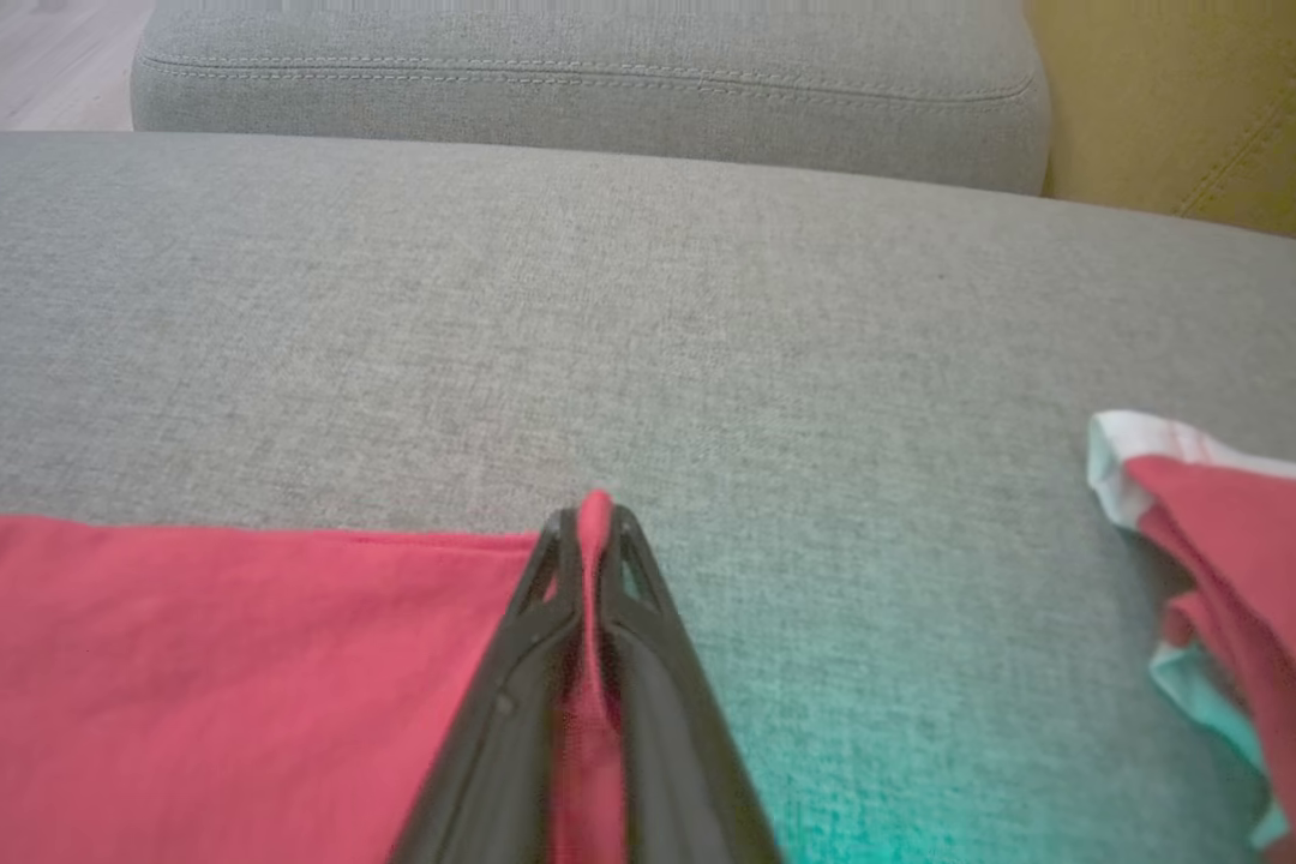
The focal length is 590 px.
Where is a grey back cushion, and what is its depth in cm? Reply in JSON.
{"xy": [583, 73], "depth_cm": 28.5}
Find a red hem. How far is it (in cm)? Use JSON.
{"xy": [438, 541], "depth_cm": 10.5}
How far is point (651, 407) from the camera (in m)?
0.123
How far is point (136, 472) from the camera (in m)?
0.116
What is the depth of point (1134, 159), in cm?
28.2
